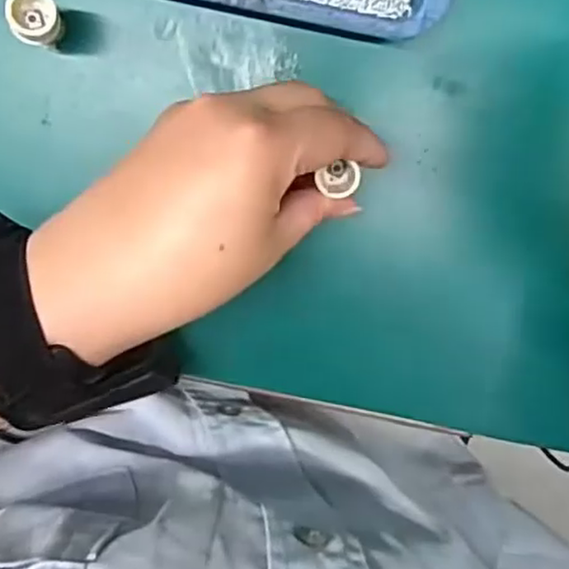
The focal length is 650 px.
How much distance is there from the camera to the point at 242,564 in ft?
0.671

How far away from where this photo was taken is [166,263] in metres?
0.225

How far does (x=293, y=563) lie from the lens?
0.686 ft

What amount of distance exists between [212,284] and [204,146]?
50mm

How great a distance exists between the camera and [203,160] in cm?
21.8

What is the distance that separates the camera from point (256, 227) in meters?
0.235

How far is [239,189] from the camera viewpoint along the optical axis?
0.222 meters

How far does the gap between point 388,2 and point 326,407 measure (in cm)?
21.5

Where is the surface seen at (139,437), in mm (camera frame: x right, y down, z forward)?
(-68, 70, 314)

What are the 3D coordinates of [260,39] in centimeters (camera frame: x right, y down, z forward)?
(-1.1, -11.3, 29.0)

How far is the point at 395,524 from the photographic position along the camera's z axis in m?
0.247

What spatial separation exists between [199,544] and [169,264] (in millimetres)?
89

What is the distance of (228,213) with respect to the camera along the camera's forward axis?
224 mm

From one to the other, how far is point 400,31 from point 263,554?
20.7cm

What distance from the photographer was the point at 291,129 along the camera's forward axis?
0.226 m

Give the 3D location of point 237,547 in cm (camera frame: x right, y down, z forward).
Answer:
(-1.4, 8.0, 21.1)
